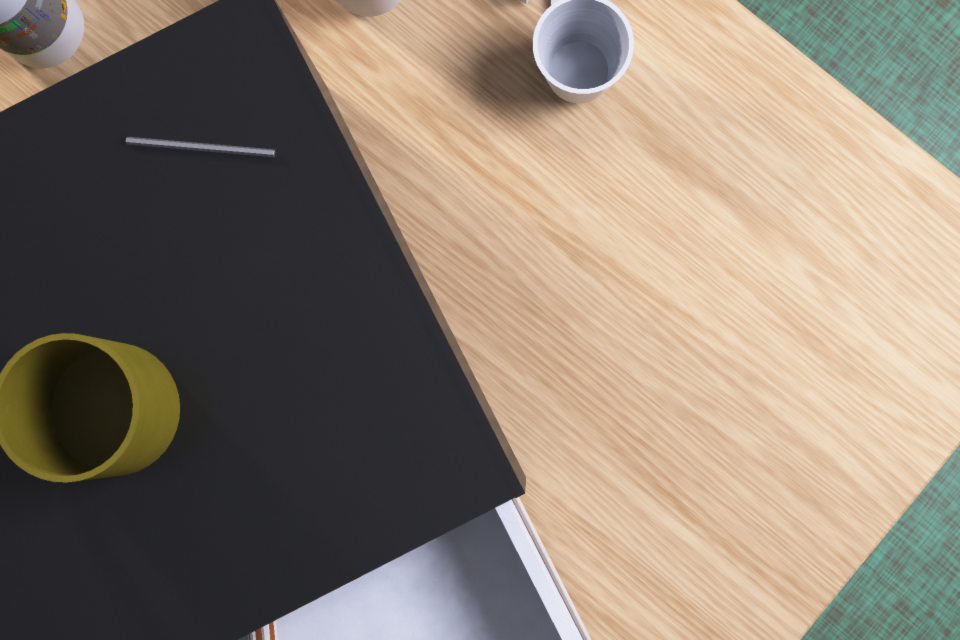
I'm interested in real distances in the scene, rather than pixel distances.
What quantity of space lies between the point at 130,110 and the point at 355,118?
0.898 ft

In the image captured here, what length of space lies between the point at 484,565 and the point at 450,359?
14.2cm

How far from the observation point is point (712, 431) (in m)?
1.057

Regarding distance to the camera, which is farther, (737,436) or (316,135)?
(737,436)

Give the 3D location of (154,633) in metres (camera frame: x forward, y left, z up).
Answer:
(0.807, 0.172, -0.166)

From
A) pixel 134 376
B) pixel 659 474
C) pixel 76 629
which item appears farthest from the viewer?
pixel 659 474

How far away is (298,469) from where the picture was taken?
81.1 centimetres

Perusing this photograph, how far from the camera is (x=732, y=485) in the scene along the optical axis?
105.4 centimetres

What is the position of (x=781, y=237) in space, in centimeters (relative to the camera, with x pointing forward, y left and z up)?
(106.4, -21.1, 5.8)

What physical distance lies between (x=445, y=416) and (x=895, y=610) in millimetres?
1028

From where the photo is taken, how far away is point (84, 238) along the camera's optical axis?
2.699 feet

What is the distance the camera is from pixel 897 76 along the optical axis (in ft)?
5.645

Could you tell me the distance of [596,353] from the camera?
1063 millimetres

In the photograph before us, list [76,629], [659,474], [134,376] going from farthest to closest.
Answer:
1. [659,474]
2. [76,629]
3. [134,376]

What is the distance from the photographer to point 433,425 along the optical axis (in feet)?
2.657

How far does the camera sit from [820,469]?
1052 millimetres

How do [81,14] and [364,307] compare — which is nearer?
[364,307]

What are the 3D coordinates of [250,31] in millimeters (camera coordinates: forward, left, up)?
(828, 125, 157)

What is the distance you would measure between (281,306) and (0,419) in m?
0.160

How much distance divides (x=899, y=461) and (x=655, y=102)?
0.989ft

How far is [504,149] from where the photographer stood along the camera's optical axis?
107.5 cm

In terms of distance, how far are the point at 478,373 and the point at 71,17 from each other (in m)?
0.376
